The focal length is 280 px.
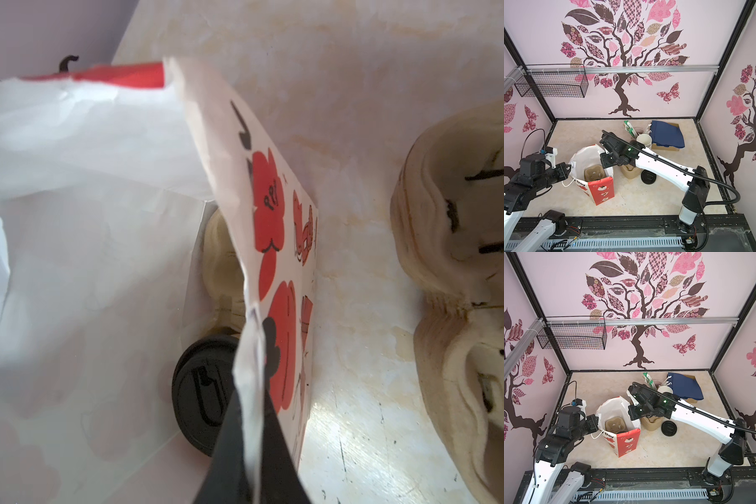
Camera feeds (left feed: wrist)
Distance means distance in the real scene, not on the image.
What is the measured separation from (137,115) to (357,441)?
1.056ft

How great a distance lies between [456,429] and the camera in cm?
15.5

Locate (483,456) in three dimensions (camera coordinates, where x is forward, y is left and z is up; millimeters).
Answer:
(152, -121, -99)

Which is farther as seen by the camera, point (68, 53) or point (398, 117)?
point (68, 53)

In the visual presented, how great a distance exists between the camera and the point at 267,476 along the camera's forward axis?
62 mm

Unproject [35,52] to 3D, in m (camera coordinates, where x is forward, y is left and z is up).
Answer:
(0.418, 0.329, 0.284)

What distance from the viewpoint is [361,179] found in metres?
0.30

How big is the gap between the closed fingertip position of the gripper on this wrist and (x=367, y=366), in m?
0.23

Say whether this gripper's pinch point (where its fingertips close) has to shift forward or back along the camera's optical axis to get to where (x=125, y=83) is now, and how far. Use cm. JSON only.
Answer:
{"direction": "back", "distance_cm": 2.6}

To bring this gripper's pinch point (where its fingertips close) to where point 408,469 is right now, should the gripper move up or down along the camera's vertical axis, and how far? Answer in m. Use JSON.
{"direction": "down", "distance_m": 0.139}

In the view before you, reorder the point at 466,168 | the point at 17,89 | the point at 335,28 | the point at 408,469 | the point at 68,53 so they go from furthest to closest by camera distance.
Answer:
1. the point at 68,53
2. the point at 335,28
3. the point at 408,469
4. the point at 466,168
5. the point at 17,89

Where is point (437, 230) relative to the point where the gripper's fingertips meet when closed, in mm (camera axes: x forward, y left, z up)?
(71, -110, 60)

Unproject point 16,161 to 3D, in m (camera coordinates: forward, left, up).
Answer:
(0.107, 0.090, 0.032)

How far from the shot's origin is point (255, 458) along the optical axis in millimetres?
65

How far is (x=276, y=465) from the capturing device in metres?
0.07

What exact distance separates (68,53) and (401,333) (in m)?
0.61

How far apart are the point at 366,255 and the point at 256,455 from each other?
258 millimetres

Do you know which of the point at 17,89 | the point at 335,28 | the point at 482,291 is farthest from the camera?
the point at 335,28

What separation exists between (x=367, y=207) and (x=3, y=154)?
0.942 feet

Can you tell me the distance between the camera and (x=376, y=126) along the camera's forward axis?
0.30m

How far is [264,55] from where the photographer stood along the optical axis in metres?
0.35

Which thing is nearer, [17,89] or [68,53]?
[17,89]

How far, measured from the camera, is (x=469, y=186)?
0.19 m

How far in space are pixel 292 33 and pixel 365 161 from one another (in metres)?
0.18

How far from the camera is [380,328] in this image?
0.28 meters

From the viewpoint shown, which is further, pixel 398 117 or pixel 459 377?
pixel 398 117

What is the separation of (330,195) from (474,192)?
137 mm
